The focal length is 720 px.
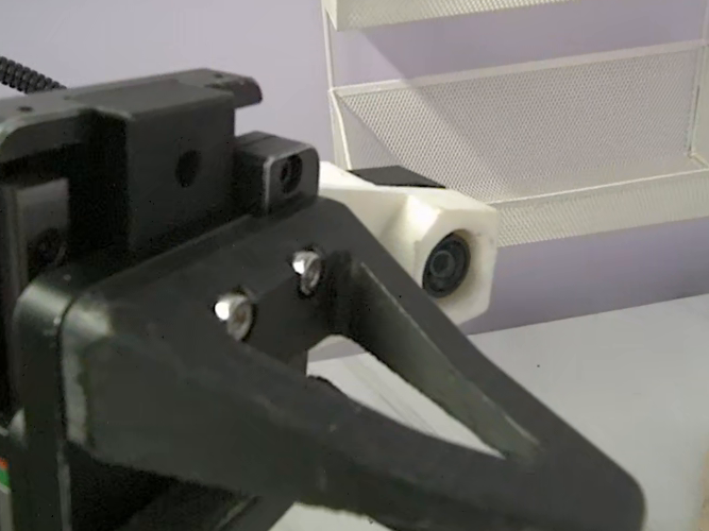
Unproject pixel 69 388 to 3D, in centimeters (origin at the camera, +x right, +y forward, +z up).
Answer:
(-4.0, 10.0, -1.6)

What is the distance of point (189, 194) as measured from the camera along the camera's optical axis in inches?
4.98

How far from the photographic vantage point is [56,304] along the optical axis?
9.8 centimetres

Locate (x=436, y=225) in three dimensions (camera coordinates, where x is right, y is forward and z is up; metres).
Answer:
(0.022, 0.194, 0.011)

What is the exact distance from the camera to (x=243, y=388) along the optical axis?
0.315 ft

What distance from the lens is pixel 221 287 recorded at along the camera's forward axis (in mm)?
114

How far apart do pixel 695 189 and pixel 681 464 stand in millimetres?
187

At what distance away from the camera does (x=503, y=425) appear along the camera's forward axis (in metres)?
0.11

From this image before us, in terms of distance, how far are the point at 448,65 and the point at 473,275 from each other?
16.34 inches

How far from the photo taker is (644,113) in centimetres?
62.0

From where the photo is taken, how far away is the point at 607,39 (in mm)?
602

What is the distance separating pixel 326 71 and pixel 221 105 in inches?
18.48

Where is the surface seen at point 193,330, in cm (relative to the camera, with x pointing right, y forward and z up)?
(-2.3, 10.0, -0.8)

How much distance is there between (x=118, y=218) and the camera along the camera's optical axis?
0.11 metres

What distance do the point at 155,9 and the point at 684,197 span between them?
1.369 feet

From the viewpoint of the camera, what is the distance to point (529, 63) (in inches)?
23.52
